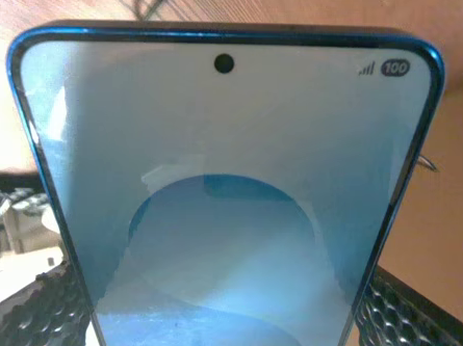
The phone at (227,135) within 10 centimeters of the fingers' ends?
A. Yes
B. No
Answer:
A. Yes
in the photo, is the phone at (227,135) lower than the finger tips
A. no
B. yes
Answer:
A. no
